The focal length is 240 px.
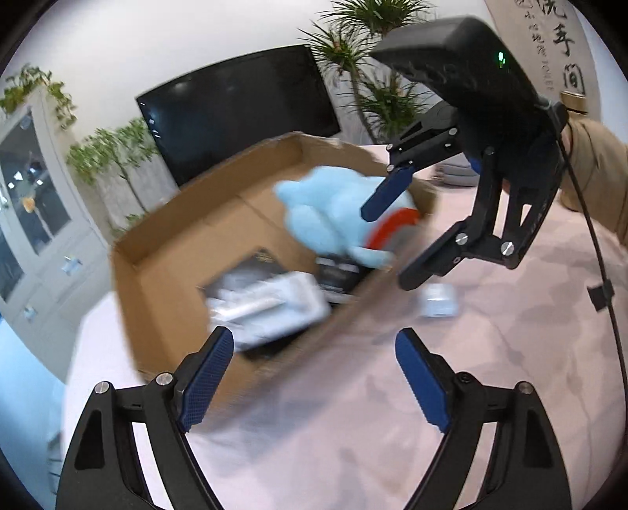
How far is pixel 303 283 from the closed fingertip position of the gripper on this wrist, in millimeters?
115

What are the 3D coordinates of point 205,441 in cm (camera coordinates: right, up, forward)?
(-12.9, -21.6, 20.8)

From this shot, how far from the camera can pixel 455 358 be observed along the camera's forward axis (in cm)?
21.0

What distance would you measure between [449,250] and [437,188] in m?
0.44

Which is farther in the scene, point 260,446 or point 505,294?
point 505,294

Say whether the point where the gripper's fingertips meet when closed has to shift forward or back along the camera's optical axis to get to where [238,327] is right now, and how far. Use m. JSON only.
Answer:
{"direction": "forward", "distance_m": 0.092}

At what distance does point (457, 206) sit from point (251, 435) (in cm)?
50.2

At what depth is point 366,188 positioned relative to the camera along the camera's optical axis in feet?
0.97

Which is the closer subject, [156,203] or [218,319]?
[218,319]

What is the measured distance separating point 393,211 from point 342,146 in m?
0.23

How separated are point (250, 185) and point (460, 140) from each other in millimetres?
434

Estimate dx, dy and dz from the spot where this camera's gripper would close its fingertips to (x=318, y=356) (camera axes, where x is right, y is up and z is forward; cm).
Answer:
(0.6, -7.7, 14.0)

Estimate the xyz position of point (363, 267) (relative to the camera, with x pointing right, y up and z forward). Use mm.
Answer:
(54, -7, 260)

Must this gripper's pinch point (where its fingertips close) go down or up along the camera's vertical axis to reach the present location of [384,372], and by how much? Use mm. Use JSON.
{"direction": "down", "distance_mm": 82}

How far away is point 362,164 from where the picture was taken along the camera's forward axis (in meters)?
0.41

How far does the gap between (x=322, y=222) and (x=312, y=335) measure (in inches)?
5.28

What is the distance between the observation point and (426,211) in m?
0.34

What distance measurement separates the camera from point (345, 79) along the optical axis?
1380 millimetres

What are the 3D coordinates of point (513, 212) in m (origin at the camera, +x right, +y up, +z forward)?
(0.109, 0.026, 0.097)

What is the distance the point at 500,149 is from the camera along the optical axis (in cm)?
10.6

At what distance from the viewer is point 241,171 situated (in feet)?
1.52

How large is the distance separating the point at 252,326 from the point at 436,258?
173 mm

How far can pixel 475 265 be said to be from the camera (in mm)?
289

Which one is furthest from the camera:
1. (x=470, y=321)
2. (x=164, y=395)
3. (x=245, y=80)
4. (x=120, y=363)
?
(x=245, y=80)

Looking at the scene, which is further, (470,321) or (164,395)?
(470,321)

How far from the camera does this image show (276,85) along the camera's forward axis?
1.15 meters

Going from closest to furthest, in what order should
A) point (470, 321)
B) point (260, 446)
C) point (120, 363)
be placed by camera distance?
point (260, 446) → point (470, 321) → point (120, 363)
